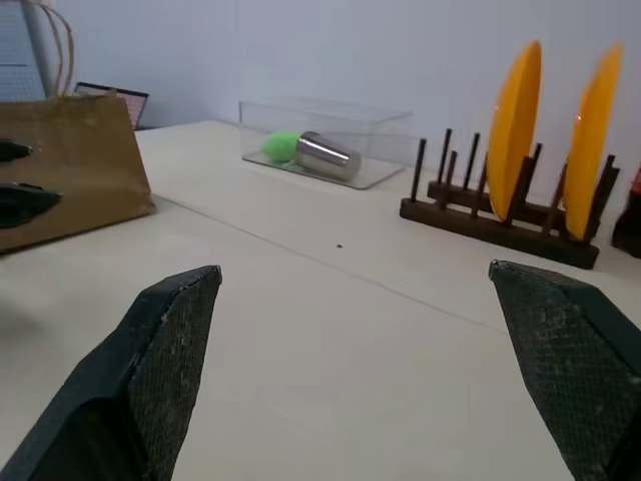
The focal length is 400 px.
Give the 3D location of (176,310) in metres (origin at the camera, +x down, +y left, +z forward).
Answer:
(0.013, 0.026, 0.075)

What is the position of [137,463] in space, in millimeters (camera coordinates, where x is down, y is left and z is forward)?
(35, 28, 62)

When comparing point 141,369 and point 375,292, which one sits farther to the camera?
point 375,292

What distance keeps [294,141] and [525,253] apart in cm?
33.7

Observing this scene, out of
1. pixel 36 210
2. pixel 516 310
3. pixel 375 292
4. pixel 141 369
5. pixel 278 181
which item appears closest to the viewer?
pixel 141 369

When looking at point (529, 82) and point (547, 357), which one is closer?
point (547, 357)

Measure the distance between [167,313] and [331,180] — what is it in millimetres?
496

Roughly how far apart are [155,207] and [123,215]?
0.155 ft

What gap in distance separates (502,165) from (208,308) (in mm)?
330

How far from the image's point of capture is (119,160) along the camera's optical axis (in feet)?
1.301

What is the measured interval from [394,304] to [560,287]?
0.223 meters

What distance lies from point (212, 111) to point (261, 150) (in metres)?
0.330

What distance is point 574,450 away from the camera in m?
0.069

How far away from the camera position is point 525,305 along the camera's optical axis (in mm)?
86

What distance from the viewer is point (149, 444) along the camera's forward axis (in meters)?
0.064

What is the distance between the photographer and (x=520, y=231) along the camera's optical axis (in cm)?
38.7

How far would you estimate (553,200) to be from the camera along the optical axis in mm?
364

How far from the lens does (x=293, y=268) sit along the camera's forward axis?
0.337 metres

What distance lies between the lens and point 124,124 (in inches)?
15.69

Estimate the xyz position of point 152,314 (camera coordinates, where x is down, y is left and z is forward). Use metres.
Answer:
(0.013, 0.029, 0.070)

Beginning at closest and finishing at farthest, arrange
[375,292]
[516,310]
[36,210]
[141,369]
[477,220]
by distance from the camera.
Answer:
[141,369] → [516,310] → [36,210] → [375,292] → [477,220]

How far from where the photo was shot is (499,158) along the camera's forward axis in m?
0.351

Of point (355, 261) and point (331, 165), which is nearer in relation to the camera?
point (355, 261)
